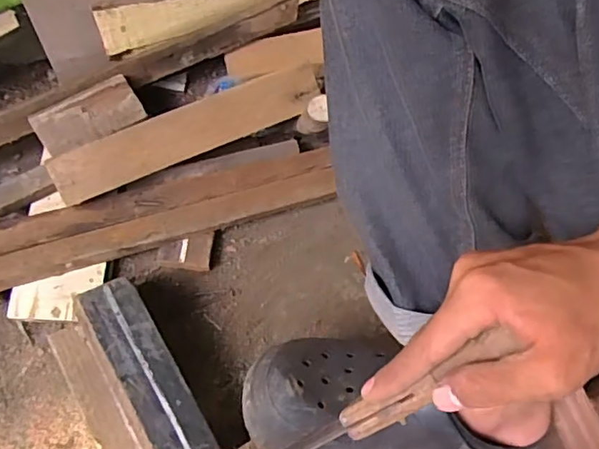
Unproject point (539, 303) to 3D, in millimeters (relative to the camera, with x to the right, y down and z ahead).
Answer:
(112, 37, 262)

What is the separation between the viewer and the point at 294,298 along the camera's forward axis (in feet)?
2.13

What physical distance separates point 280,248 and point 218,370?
0.16m

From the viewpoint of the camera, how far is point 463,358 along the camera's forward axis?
0.973 ft

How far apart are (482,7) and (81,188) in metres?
0.47

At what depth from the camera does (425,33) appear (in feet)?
1.05

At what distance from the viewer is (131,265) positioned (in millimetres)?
655

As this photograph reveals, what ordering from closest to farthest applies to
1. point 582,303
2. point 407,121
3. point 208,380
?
point 582,303, point 407,121, point 208,380

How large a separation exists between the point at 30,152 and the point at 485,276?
0.60 meters

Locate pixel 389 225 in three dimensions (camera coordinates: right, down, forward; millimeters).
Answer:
(70, 1, 440)

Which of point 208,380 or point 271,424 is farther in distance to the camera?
point 208,380

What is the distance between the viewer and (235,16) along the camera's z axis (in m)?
0.70

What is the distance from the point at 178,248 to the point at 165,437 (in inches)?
8.27

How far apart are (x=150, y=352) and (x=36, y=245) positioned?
0.19 metres

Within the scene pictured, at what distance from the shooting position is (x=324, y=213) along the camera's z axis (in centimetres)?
68.4

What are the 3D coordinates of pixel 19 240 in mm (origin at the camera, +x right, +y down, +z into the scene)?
(-300, 17, 607)

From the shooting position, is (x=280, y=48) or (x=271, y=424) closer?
(x=271, y=424)

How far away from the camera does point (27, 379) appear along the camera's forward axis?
60.7cm

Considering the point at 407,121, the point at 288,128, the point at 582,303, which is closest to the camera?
the point at 582,303

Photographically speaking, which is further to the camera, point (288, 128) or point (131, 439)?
point (288, 128)

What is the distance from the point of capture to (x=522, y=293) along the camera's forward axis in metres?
0.27

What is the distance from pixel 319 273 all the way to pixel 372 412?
13.75 inches

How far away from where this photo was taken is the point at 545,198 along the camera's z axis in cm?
38.7
